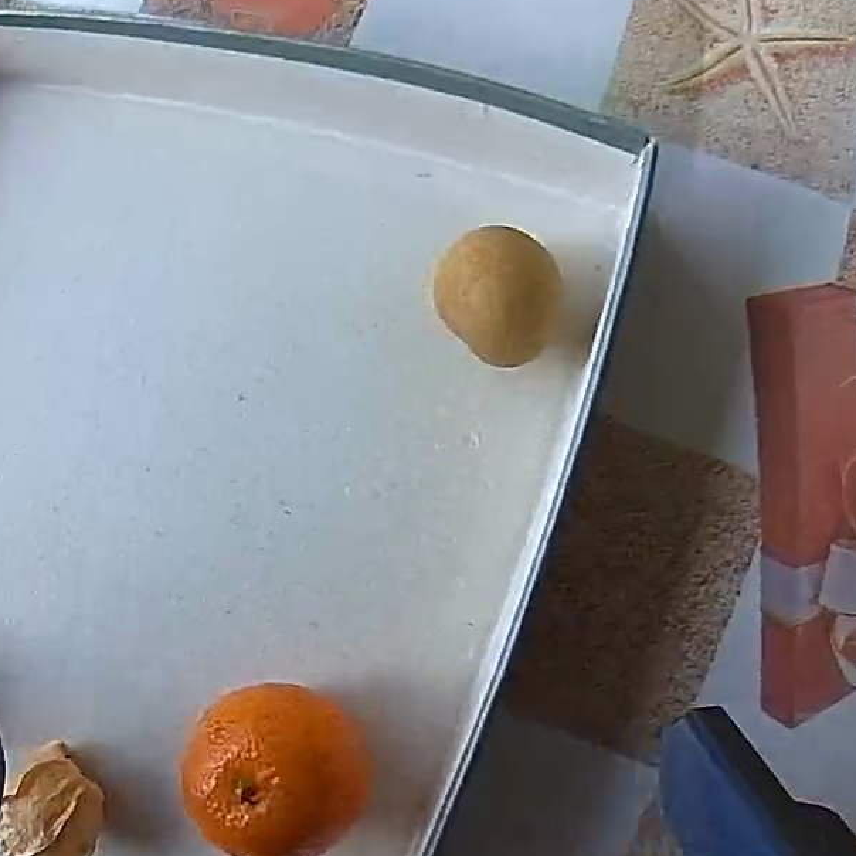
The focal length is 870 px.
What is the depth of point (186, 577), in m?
0.19
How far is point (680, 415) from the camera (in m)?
0.17
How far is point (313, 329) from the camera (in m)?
0.18
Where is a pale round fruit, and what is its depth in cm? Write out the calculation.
Location: (498, 285)
Endpoints: (457, 337), (546, 248)
Apparent span = sqrt((546 - 457)**2 + (337 - 248)**2) = 126 px
True span ~ 2.4 cm
Depth = focal length * true span / apparent span = 870 * 2.4 / 126 = 16.6 cm
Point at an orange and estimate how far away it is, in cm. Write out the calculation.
Location: (277, 758)
Endpoints: (209, 707), (339, 838)
Apparent span = sqrt((339 - 209)**2 + (838 - 707)**2) = 185 px
True span ~ 3.5 cm
Depth = focal length * true span / apparent span = 870 * 3.5 / 185 = 16.5 cm
